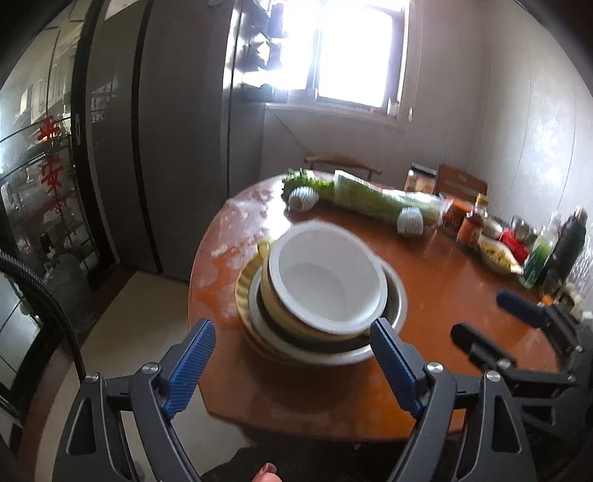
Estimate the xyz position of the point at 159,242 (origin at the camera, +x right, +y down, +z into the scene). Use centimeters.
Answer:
(-76.9, -9.3, 113.8)

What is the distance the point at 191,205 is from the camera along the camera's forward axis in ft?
3.19

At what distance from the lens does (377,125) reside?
1.22m

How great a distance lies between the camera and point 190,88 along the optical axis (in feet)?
2.14

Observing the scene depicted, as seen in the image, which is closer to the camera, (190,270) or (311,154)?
(190,270)

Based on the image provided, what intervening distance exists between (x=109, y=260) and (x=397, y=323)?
1876 mm

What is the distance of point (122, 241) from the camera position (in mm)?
1198

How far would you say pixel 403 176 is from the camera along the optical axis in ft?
4.52

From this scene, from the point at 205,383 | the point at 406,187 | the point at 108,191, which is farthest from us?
the point at 108,191

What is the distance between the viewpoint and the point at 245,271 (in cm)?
25.0

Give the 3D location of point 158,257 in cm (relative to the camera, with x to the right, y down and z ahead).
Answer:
(-82.8, -1.1, 120.6)

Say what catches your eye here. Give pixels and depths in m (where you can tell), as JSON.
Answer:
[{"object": "yellow bowl", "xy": [274, 297], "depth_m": 0.169}, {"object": "yellow plate", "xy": [243, 293]}, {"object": "steel bowl", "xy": [393, 297], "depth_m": 0.200}, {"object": "white bowl", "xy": [326, 282], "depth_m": 0.236}]

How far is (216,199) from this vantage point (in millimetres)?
938

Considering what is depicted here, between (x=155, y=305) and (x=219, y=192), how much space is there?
2.508 ft

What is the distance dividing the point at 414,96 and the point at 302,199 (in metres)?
1.32

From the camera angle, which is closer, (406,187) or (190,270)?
(406,187)

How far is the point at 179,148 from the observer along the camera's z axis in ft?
2.66

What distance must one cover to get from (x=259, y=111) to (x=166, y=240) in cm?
92.0
